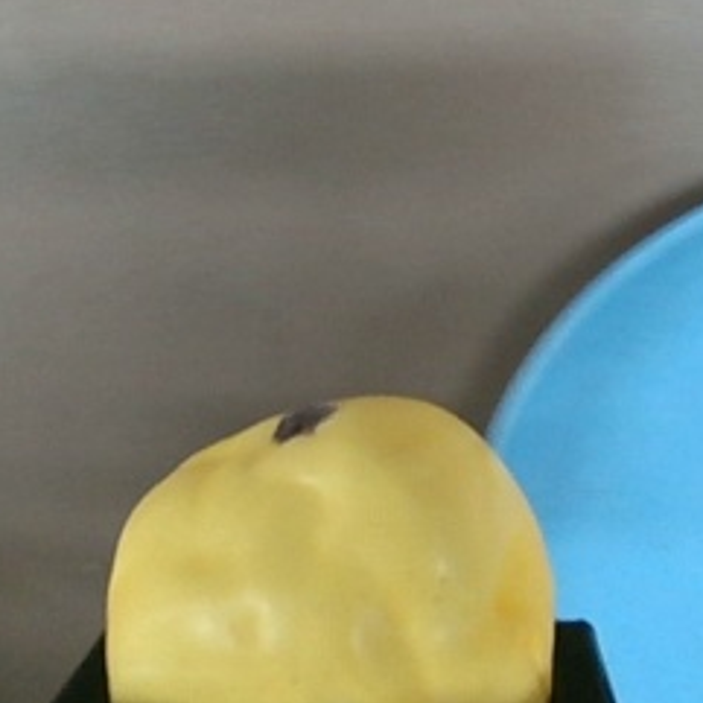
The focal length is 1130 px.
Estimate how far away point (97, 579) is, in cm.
31.1
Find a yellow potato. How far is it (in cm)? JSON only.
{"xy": [331, 596], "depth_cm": 12.9}
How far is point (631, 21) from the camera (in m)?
0.259
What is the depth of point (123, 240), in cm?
29.2
